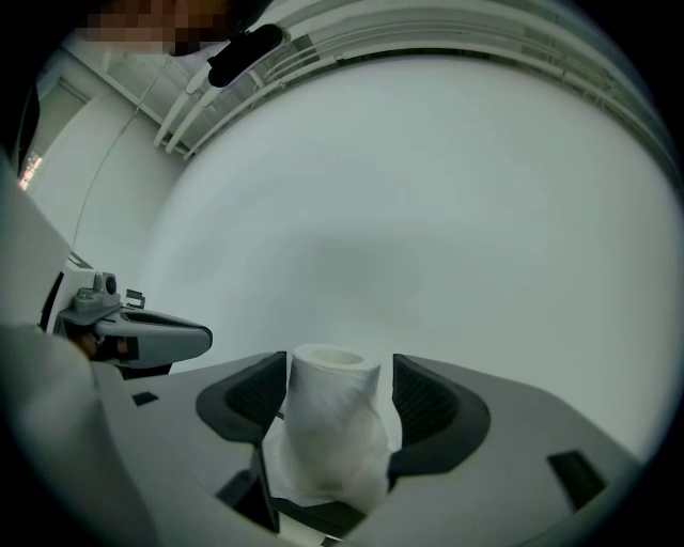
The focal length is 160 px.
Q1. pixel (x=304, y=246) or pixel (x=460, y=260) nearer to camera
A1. pixel (x=460, y=260)

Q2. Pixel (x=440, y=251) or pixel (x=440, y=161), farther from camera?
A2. pixel (x=440, y=161)

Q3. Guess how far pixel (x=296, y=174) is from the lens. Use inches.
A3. about 10.6 inches

